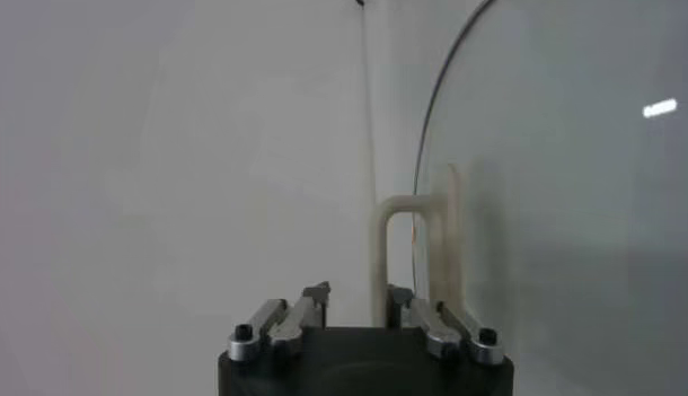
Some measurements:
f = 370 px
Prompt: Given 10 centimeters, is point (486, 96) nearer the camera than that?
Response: no

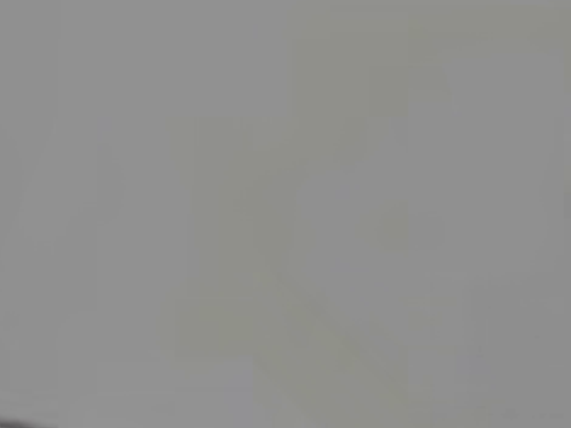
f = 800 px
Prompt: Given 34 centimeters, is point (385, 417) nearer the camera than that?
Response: no

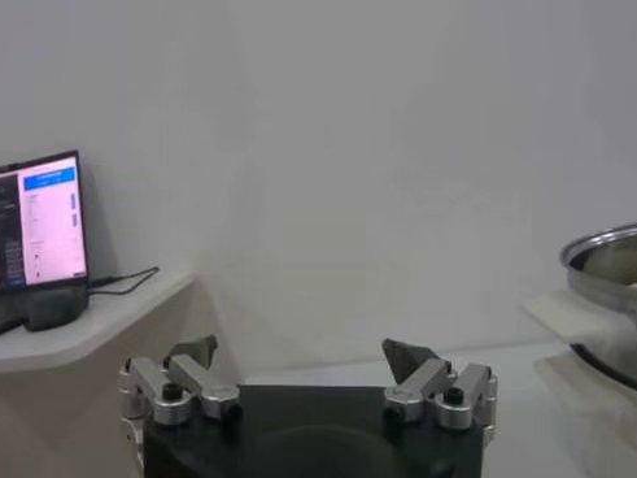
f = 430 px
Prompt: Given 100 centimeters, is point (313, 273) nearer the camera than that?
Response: yes

